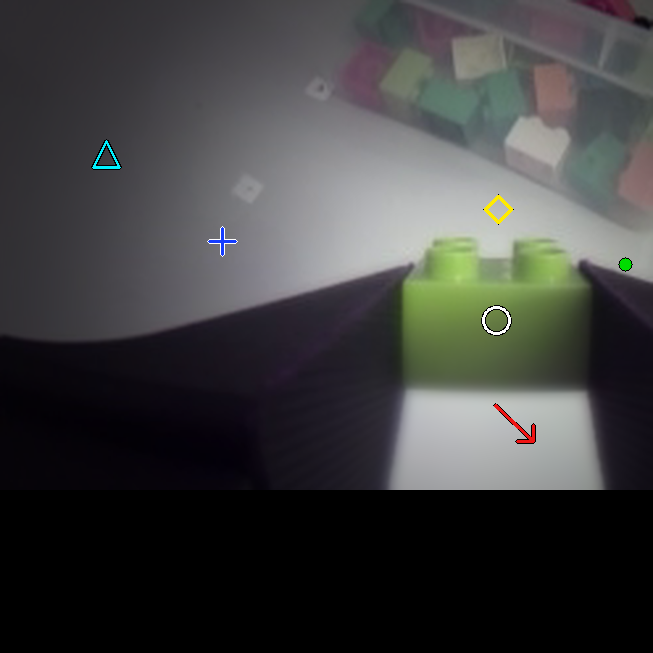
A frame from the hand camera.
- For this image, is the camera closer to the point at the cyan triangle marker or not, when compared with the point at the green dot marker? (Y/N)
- N.
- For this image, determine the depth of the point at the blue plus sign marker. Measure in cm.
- 37.4 cm.
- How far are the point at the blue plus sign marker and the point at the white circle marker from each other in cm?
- 29.5 cm.
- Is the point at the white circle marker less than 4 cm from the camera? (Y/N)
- N.
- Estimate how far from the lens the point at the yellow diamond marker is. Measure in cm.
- 32.9 cm.
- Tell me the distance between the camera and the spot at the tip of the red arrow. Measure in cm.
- 28.1 cm.
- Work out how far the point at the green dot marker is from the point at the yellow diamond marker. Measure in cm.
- 7.8 cm.
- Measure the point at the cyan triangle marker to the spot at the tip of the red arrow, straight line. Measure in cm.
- 34.6 cm.
